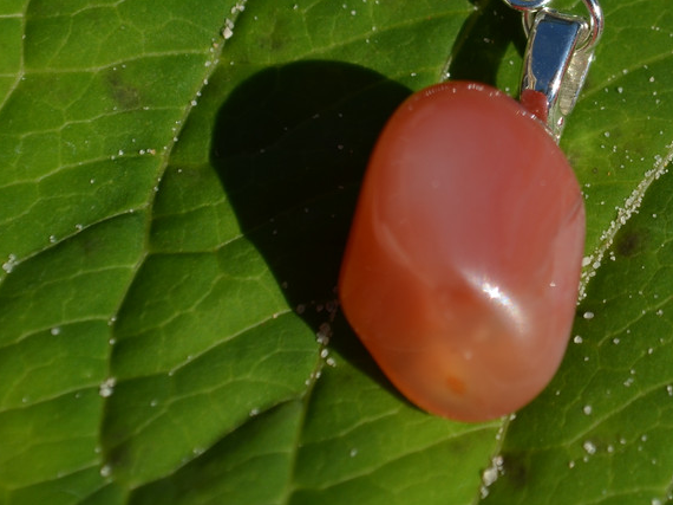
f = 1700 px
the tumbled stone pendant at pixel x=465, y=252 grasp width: 1 cm
